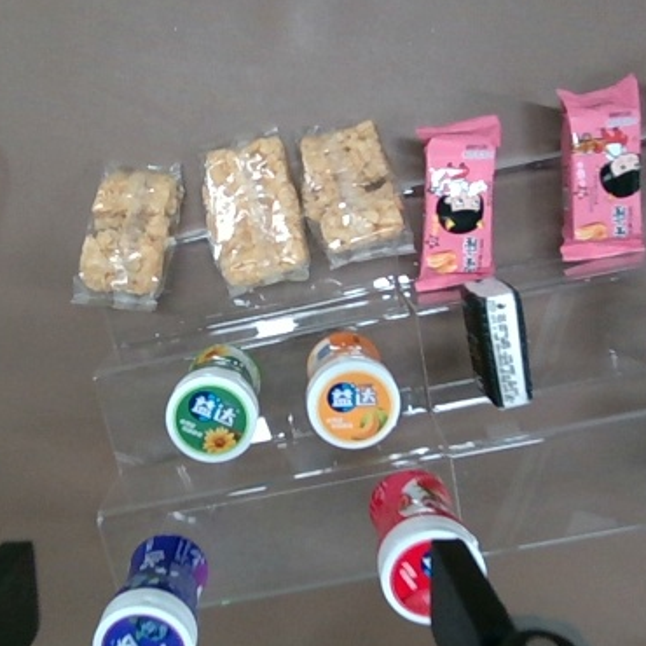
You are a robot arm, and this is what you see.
The blue-lidded bottle: lateral and vertical shift needed to align the TCP?
A: left by 63 mm, then up by 141 mm
B: right by 63 mm, then up by 141 mm
C: left by 63 mm, then down by 141 mm
D: right by 63 mm, then down by 141 mm
C
Lateral shift needed to align the end effector with the green gum?
A: right by 32 mm
B: left by 32 mm
B
Along the approach direction, how far must the gripper still advance to reach the blue-lidded bottle?
A: 185 mm
B: 273 mm
A
What is the depth value of the green gum?
A: 244 mm
B: 399 mm
B
